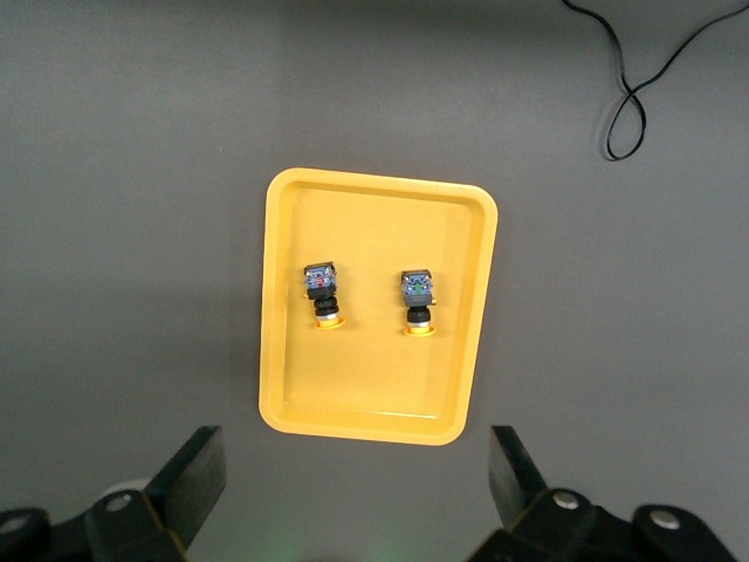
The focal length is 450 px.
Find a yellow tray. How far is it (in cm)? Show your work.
Pixel: (357, 381)
Opposite edges: (359, 438), (385, 177)
Span in pixels = √((385 − 359)² + (438 − 177)²) = 262 px
Physical span ≈ 33.1 cm
Distance from the camera = focal length × physical span ÷ span in pixels = 450 × 33.1 ÷ 262 = 56.9 cm
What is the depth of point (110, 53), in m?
0.50
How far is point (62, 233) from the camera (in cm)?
55.2
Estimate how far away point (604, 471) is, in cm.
62.3
